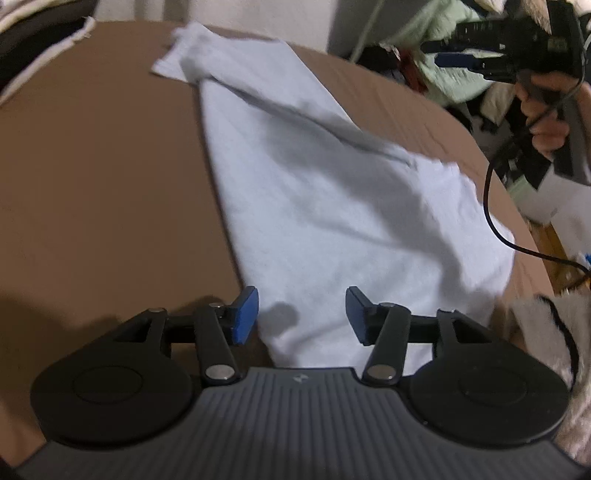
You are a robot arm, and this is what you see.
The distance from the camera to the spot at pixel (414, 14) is 27 in.
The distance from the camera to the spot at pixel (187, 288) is 7 in.
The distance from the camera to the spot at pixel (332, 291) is 8 in.
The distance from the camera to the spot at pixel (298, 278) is 8 in.
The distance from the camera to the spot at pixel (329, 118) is 14 in.
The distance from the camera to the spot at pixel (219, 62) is 13 in.
